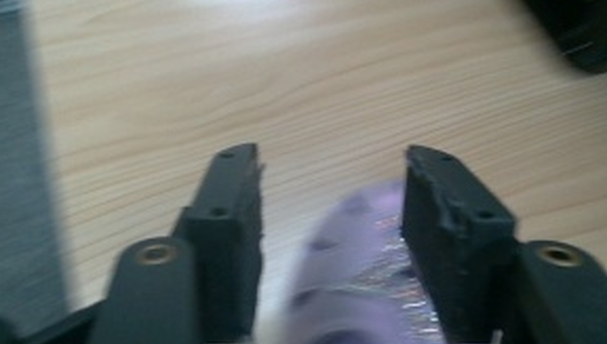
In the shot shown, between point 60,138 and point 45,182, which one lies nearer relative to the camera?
point 60,138

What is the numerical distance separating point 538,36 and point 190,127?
0.185 metres

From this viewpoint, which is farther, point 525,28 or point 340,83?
point 525,28

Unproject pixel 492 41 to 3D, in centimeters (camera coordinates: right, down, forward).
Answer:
(9.9, -6.9, 24.2)

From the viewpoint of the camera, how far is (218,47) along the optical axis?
0.229 m

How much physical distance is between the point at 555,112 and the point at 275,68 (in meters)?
0.138

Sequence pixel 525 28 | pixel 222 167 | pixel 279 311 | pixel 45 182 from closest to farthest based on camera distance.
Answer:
pixel 222 167
pixel 279 311
pixel 525 28
pixel 45 182

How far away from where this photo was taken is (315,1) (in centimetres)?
24.9

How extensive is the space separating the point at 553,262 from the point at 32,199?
3.133ft

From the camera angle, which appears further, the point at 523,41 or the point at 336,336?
the point at 523,41

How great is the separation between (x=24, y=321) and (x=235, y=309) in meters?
0.839

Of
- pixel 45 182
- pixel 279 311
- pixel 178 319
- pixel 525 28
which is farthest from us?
pixel 45 182

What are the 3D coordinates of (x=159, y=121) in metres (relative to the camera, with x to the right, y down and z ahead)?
(-0.065, -0.023, 0.207)

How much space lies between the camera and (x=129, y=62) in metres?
0.222

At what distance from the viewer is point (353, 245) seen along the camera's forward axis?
142 millimetres

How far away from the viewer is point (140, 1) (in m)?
0.241

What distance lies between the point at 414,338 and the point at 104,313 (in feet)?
0.279

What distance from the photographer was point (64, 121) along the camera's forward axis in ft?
0.674

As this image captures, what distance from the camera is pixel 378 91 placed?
8.76 inches

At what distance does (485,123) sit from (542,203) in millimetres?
45

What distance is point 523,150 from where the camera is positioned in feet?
0.694

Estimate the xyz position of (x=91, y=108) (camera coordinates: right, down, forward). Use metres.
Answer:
(-0.096, -0.029, 0.209)

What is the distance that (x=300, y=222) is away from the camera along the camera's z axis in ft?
0.619
